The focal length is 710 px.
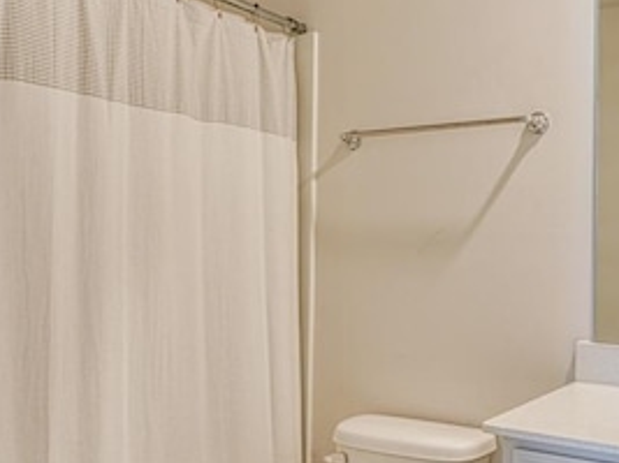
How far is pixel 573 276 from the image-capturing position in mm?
1731

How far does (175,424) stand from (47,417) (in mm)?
350

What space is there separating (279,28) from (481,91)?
77 centimetres

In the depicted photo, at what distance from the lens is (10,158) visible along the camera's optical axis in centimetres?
168

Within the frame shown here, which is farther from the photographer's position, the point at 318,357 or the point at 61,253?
the point at 318,357

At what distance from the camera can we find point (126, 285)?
183 centimetres

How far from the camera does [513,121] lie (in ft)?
6.03

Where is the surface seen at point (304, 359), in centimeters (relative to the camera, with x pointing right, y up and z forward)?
(-1, -42, 229)

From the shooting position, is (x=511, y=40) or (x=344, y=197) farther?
(x=344, y=197)

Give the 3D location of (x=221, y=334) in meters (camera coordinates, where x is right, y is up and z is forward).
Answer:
(-0.24, -0.29, 2.04)

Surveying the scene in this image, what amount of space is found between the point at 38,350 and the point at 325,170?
101 centimetres

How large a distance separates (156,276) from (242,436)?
0.53m

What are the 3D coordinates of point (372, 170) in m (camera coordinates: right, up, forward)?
(0.20, 0.19, 2.17)

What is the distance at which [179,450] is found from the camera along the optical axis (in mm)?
1923

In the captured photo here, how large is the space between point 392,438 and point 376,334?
1.23 ft

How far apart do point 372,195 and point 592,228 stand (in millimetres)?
700

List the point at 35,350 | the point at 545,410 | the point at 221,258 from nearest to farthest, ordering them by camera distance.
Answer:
the point at 545,410, the point at 35,350, the point at 221,258

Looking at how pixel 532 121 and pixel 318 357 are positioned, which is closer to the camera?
pixel 532 121

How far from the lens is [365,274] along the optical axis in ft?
7.11

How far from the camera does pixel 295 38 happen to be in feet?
7.72

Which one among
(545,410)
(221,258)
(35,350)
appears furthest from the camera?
(221,258)

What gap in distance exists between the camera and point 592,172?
171cm

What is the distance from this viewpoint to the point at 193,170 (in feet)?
6.55
